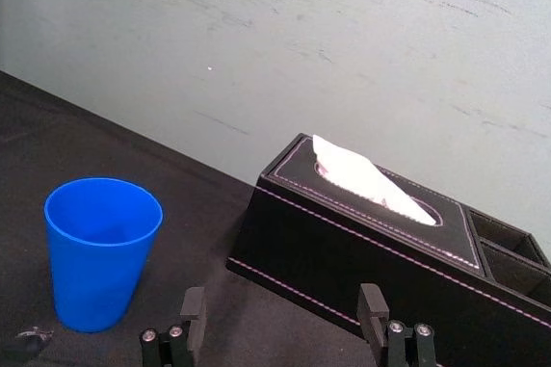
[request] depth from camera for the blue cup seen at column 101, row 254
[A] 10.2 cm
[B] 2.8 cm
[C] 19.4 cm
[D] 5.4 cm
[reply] C
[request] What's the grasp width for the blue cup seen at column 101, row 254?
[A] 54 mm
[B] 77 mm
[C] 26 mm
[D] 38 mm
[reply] A
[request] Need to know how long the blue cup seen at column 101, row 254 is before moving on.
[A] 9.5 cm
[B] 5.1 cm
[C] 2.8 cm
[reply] A
